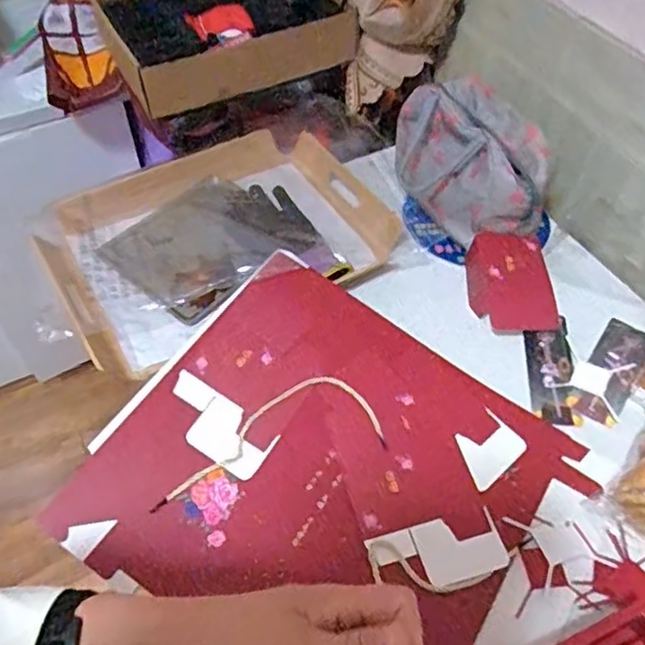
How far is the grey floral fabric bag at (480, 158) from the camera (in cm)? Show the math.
Opposite edges: (452, 79), (452, 261)
Actual size ≈ 24.8 cm
Apparent size = 261 − 79 = 182 px
Focal length ≈ 630 px
Depth = focal length × actual size ÷ apparent size = 630 × 24.8 ÷ 182 = 85.8 cm
